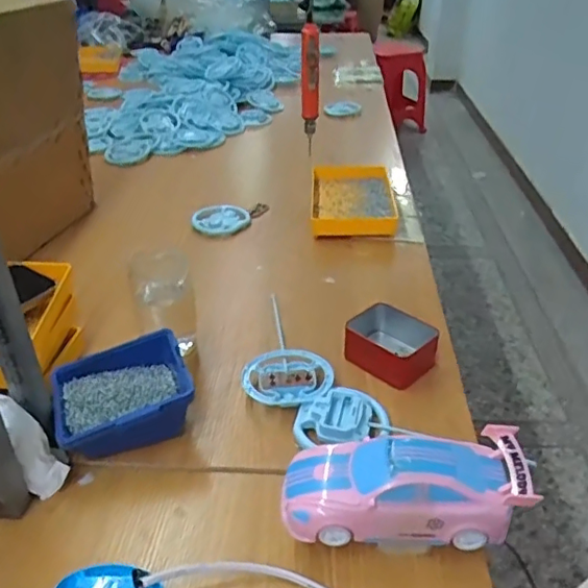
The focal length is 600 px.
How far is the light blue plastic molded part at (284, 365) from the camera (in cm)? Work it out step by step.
Endpoints: (271, 298), (334, 377)
Real size ≈ 12.4 cm
Size in the image = √((334 - 271)² + (377 - 298)²) = 101 px
Depth = focal length · real size / size in the image = 600 · 12.4 / 101 = 73.7 cm
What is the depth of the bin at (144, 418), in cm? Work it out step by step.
Endpoints: (54, 427), (192, 377)
Real size ≈ 15.6 cm
Size in the image = √((192 - 54)² + (427 - 377)²) = 147 px
Depth = focal length · real size / size in the image = 600 · 15.6 / 147 = 63.7 cm
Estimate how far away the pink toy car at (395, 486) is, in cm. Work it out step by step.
Endpoints: (281, 507), (532, 481)
Real size ≈ 21.7 cm
Size in the image = √((532 - 281)² + (507 - 481)²) = 252 px
Depth = focal length · real size / size in the image = 600 · 21.7 / 252 = 51.7 cm
